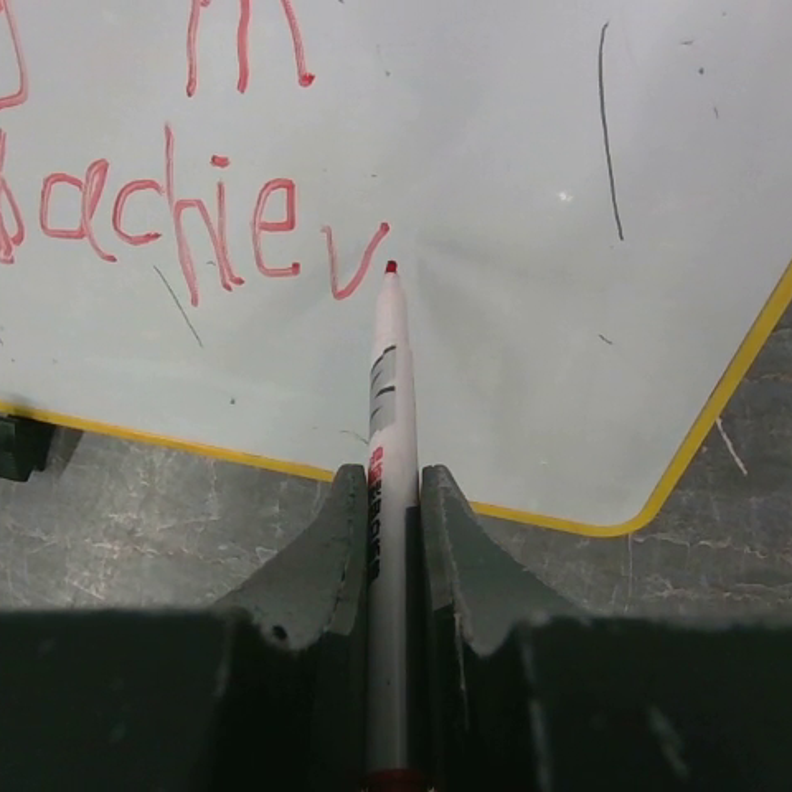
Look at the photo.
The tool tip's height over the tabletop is 158 mm.
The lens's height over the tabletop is 308 mm.
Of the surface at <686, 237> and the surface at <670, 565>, the surface at <686, 237> is higher.
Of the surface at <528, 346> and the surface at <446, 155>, the surface at <446, 155> is higher.
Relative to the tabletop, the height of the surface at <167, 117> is 121 mm.
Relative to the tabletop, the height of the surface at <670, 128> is 139 mm.
